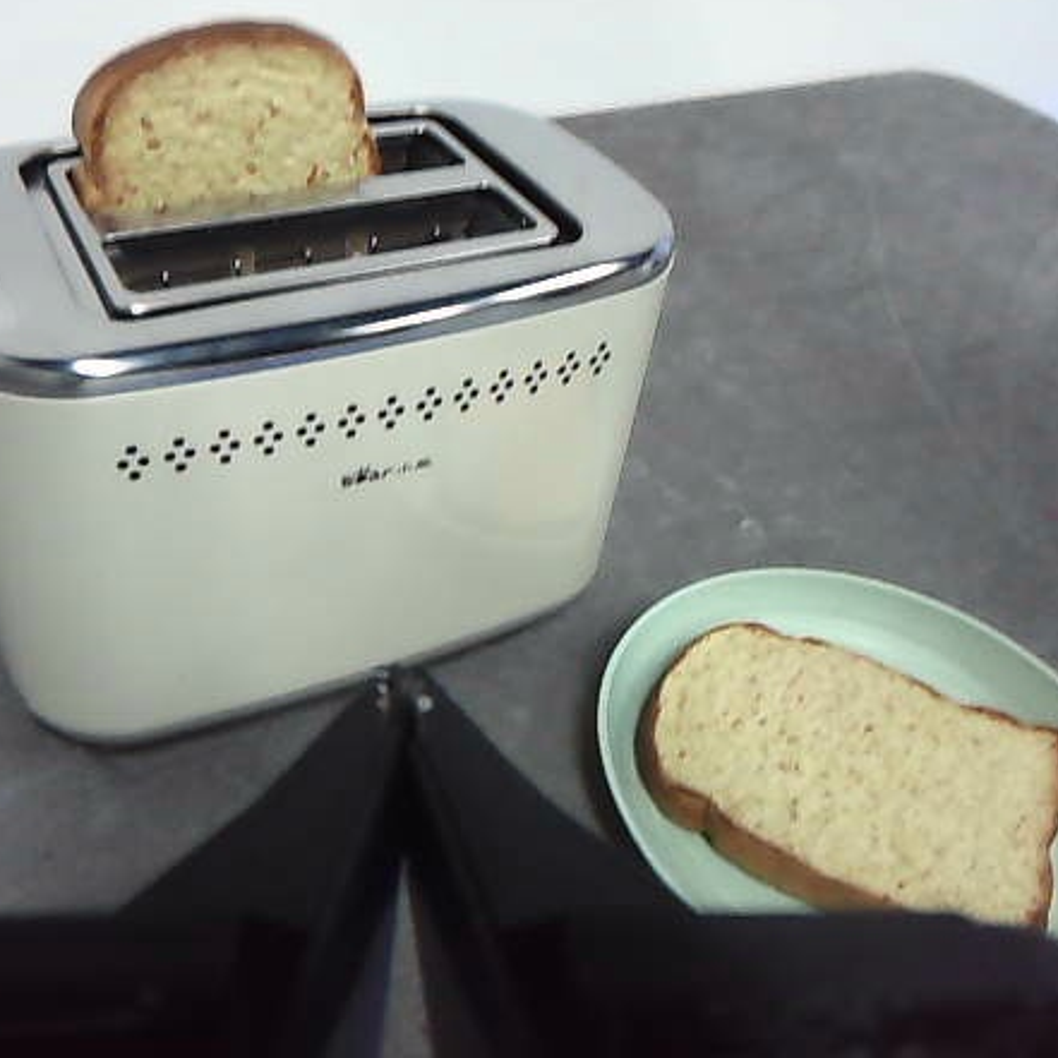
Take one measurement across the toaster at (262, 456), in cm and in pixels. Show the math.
True span ≈ 17.9 cm
Endpoints: (237, 210), (287, 697)
Span in pixels = sqrt((287 - 237)^2 + (697 - 210)^2) = 490 px
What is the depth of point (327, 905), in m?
0.08
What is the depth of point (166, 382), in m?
0.30
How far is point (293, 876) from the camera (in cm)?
8.4
